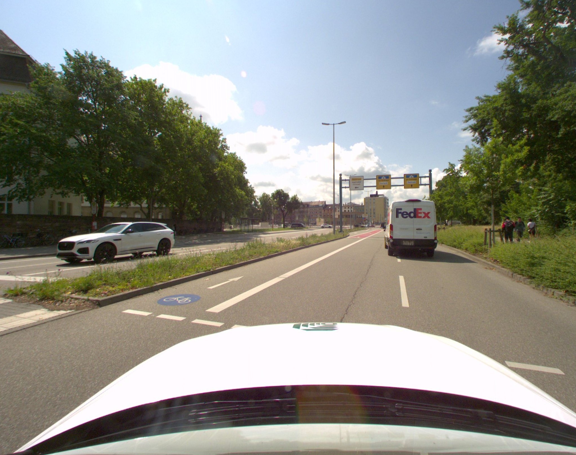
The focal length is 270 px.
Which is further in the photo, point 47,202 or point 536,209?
point 47,202

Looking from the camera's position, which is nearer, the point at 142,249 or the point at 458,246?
the point at 142,249

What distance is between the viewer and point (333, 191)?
29023 mm

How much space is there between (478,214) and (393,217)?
4574 centimetres

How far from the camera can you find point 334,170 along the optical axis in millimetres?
28989

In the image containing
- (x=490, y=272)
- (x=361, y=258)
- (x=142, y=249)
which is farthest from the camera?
(x=142, y=249)

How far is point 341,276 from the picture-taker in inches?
294

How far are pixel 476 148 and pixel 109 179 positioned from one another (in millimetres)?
25514

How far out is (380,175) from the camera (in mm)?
32269

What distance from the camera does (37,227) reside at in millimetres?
21621

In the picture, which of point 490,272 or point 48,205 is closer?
point 490,272

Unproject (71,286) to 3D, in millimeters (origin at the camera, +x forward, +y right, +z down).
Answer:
(5795, -4223, 1130)

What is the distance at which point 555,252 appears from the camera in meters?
5.52

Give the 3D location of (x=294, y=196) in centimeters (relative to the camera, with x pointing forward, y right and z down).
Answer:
(7605, 222, -872)

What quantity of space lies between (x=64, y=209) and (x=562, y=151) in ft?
161

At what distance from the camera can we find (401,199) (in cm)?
1132

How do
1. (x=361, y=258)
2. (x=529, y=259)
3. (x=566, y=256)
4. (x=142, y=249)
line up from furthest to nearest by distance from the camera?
(x=142, y=249) → (x=361, y=258) → (x=529, y=259) → (x=566, y=256)

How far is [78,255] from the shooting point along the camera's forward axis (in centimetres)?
1084

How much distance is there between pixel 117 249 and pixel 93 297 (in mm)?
7558

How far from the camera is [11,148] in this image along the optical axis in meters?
20.9

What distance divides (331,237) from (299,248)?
8.44 m

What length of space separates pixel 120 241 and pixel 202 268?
19.7 feet

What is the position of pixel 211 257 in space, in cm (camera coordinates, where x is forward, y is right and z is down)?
(1010, -268, 107)
